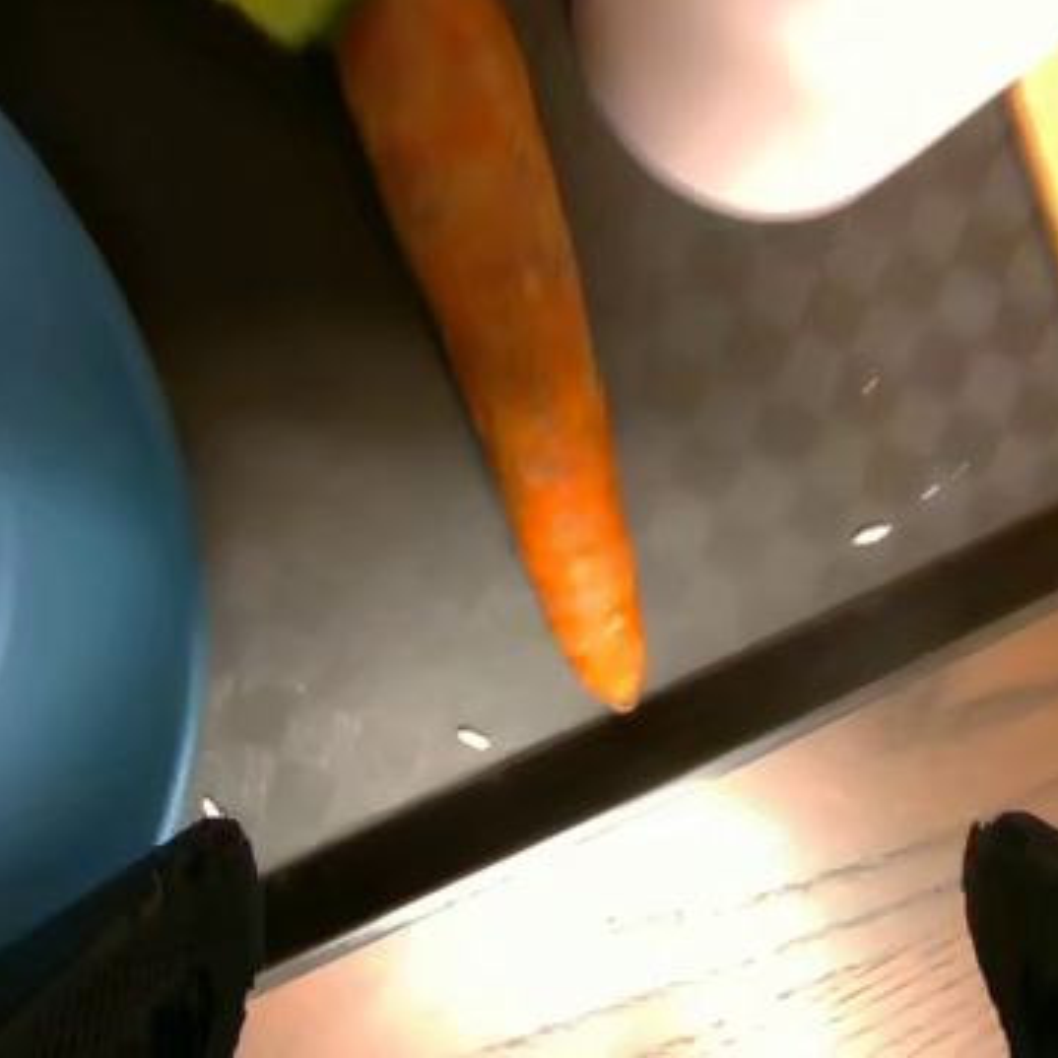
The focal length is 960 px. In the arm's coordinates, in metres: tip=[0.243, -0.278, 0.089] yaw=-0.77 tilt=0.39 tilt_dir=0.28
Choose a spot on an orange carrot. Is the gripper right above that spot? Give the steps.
Orange carrot: pixel (432, 69)
Going straight down, the gripper lands at: (505, 644)
Gap right in the picture ≈ -0.013 m
Gap up in the picture ≈ 0.096 m
Picture right, in the arm's axes = (cos(yaw), sin(yaw)) = (cos(-0.77), sin(-0.77)) = (0.718, -0.696)
Picture up, in the arm's axes = (-sin(yaw), cos(yaw)) = (0.696, 0.718)
Move = gap right × picture right + gap up × picture up = -0.013 × (0.718, -0.696) + 0.096 × (0.696, 0.718) = (0.057, 0.078) m
Target = tip + move = (0.243, -0.278) + (0.057, 0.078) = (0.300, -0.200) m
Distance to move = √(0.057² + 0.078²) = 0.097 m
Lined up (within 0.02 m)? 0.097 ≥ 0.02, so no
